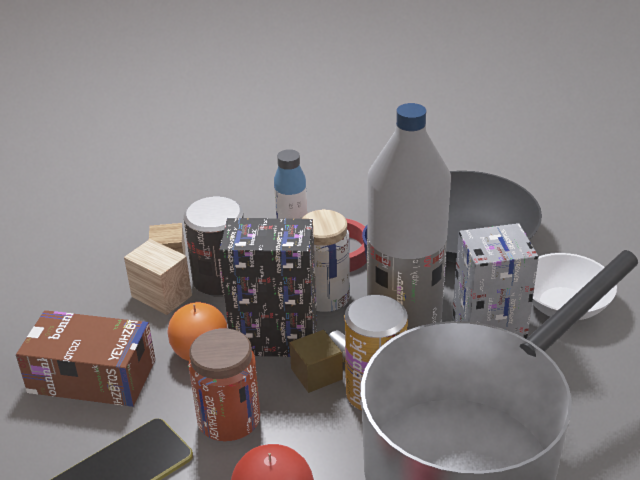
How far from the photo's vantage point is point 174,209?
1366 mm

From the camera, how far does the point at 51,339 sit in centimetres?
105.8

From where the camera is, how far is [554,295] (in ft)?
3.882

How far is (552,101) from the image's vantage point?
159.2 centimetres

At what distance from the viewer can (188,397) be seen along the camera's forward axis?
106.5 cm

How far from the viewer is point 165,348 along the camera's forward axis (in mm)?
1131

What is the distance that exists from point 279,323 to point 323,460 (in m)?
0.172

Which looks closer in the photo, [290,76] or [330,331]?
[330,331]

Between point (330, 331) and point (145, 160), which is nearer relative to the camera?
point (330, 331)

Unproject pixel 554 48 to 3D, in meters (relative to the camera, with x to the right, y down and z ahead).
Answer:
(0.437, -0.357, 1.754)

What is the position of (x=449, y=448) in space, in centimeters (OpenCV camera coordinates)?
(13.6, 21.9, 99.0)

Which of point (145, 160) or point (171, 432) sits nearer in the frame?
point (171, 432)

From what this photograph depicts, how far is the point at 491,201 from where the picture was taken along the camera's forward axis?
4.338 ft

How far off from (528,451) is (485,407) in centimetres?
7.3

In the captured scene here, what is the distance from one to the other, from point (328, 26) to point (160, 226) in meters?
0.761

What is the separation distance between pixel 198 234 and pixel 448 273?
33.1 cm

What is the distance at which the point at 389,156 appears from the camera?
37.96 inches
